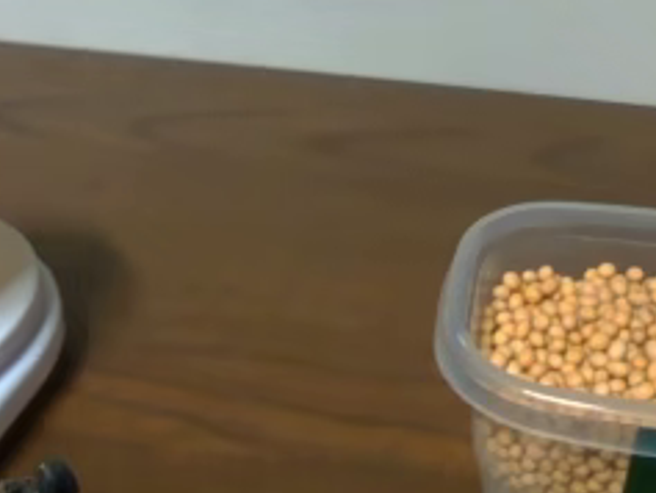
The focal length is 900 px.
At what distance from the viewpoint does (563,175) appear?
0.503 metres

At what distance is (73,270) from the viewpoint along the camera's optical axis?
443 mm

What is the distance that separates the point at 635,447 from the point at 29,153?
1.321 feet

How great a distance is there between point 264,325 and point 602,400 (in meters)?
0.184

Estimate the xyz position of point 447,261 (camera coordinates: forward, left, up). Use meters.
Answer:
(0.434, -0.059, -0.007)

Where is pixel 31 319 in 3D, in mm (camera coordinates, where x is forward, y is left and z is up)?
(359, 105, -27)

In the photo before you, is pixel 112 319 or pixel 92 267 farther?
pixel 92 267

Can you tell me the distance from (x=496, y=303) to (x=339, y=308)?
10.7 cm

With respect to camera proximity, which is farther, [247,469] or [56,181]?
[56,181]

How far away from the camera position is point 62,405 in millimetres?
366

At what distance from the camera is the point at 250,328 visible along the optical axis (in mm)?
399

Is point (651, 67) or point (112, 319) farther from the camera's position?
point (651, 67)

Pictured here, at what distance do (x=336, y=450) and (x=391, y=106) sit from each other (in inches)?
11.98

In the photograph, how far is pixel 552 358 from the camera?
0.291m

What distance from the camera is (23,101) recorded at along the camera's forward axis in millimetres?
605

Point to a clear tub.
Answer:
(560, 486)

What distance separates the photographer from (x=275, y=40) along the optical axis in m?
0.628

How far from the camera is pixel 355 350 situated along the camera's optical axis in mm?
381
